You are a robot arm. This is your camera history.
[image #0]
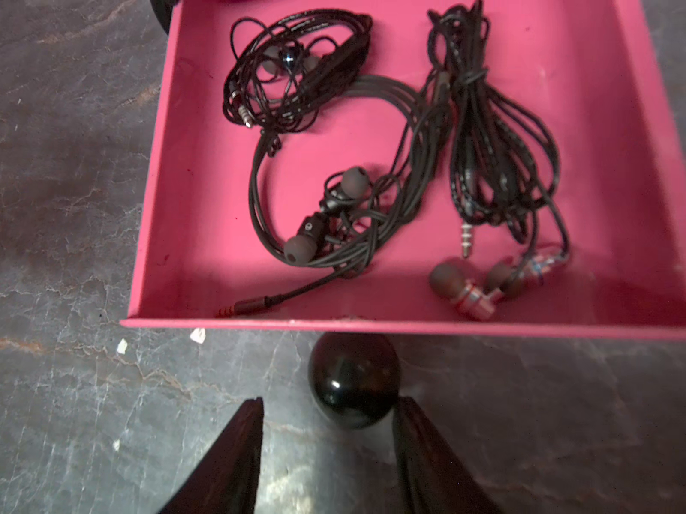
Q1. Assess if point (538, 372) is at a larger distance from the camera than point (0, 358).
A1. Nope

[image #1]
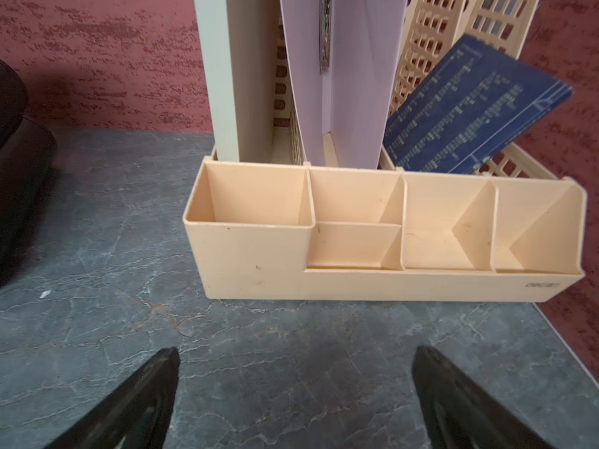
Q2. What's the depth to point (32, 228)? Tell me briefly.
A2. 250 millimetres.

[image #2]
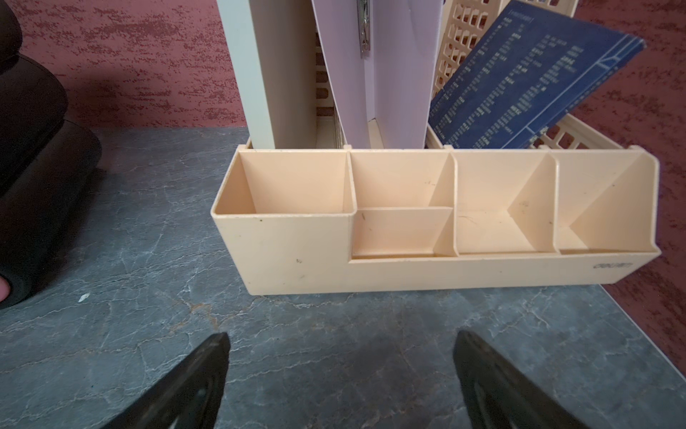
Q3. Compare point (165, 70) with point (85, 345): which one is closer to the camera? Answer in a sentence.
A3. Point (85, 345) is closer to the camera.

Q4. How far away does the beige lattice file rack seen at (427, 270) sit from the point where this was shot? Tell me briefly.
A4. Looks like 185 millimetres.

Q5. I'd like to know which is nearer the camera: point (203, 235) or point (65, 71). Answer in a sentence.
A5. It's point (203, 235).

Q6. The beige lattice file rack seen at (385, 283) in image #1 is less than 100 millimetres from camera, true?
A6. Nope

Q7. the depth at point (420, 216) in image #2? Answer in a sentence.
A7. The depth is 186 millimetres.

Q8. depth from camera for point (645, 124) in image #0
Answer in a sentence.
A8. Point (645, 124) in image #0 sits about 81 millimetres away.

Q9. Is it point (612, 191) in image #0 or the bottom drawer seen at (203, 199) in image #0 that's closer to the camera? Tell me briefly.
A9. Point (612, 191) in image #0, it seems.

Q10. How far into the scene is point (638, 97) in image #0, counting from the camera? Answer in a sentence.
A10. It's roughly 83 millimetres from the lens.

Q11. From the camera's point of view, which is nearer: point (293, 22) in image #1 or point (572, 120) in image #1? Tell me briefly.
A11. Point (293, 22) in image #1.

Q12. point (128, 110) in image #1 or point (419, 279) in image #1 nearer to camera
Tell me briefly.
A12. Looks like point (419, 279) in image #1.

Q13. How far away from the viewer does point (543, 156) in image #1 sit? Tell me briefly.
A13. 303 millimetres or so.

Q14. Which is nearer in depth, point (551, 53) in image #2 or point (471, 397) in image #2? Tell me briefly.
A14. Point (471, 397) in image #2, it seems.

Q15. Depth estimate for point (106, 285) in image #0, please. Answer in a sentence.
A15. Its depth is about 161 millimetres.

